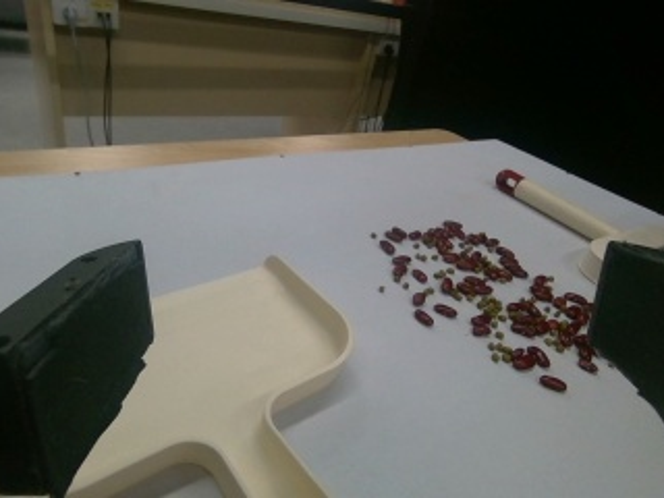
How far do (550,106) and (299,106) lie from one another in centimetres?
97.6

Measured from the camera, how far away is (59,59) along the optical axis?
1.268 m

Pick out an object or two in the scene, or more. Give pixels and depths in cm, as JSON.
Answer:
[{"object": "beans", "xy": [486, 297], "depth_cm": 32.6}, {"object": "dustpan", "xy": [237, 364], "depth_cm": 22.7}]

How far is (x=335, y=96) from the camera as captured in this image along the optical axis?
1.804 meters

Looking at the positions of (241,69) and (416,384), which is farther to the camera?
(241,69)

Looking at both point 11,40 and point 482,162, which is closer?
point 482,162

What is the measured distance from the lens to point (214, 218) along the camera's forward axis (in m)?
0.349

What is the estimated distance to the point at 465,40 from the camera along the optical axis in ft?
4.137

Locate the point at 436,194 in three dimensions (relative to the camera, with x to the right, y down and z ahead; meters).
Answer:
(0.110, -0.058, 0.479)

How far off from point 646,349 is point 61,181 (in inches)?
15.41

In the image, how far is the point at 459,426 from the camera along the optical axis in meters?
0.225

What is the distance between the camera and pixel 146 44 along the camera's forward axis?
1.355m

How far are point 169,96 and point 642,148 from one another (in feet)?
4.300

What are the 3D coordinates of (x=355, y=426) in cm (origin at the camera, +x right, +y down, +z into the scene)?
(1.1, 8.4, 21.3)

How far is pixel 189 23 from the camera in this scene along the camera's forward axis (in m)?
1.389

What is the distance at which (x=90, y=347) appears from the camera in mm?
69

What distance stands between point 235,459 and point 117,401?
0.124 metres

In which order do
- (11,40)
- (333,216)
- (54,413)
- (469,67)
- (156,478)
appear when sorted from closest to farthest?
(54,413)
(156,478)
(333,216)
(469,67)
(11,40)
